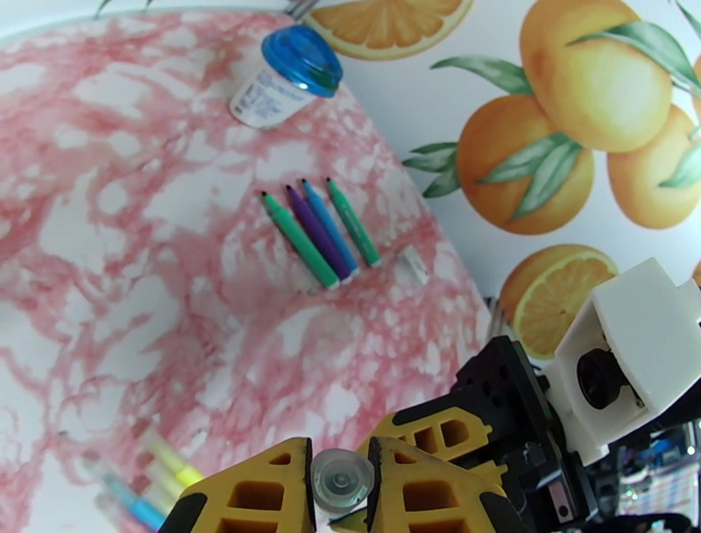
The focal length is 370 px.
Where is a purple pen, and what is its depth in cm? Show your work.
Pixel: (305, 215)
Endpoints: (286, 188), (348, 280)
Apparent size = √((348 − 286)² + (280 − 188)²) = 111 px
Real size ≈ 11.9 cm
Distance = focal length × real size / apparent size = 370 × 11.9 / 111 = 39.7 cm
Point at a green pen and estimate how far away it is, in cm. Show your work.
Pixel: (280, 215)
Endpoints: (262, 192), (335, 288)
Apparent size = √((335 − 262)² + (288 − 192)²) = 121 px
Real size ≈ 12.2 cm
Distance = focal length × real size / apparent size = 370 × 12.2 / 121 = 37.3 cm
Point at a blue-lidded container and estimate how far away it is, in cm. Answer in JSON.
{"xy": [298, 71], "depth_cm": 31.3}
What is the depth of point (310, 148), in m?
0.453
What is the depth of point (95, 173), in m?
0.239
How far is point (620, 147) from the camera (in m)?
0.467
